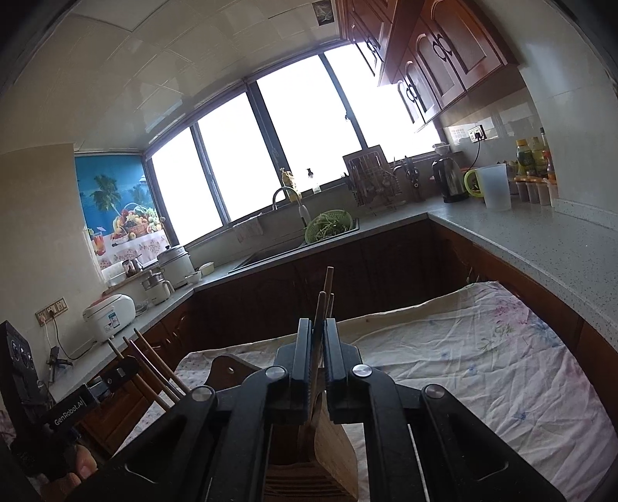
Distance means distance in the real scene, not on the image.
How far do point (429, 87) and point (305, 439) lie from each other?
1.363m

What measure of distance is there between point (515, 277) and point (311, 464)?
20.40 inches

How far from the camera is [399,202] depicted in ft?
4.558

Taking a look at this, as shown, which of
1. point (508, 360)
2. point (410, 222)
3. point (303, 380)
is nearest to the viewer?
point (303, 380)

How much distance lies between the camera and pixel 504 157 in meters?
0.836

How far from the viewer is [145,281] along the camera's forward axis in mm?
1291

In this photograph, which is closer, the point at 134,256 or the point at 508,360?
the point at 508,360

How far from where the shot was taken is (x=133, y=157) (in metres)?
1.718

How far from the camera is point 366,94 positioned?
1.489 meters

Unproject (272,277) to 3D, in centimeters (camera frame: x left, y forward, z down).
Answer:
(22.4, 125.8, 6.4)

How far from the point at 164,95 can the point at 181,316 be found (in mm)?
1677

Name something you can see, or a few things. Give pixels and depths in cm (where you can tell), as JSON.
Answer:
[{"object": "holder", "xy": [334, 456], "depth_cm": 14.5}, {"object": "thin wooden stick", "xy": [321, 309]}, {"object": "flowered cloth", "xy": [464, 367], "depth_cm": 26.1}, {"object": "grey counter", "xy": [541, 247]}]

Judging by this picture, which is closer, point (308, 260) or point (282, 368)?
point (282, 368)

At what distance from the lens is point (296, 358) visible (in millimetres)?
86

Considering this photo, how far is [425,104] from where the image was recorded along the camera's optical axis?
3.356 ft

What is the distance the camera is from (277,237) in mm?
1747

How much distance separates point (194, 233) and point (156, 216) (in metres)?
0.466

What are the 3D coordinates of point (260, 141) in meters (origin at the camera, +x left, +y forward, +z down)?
(0.443, 1.754, -1.031)
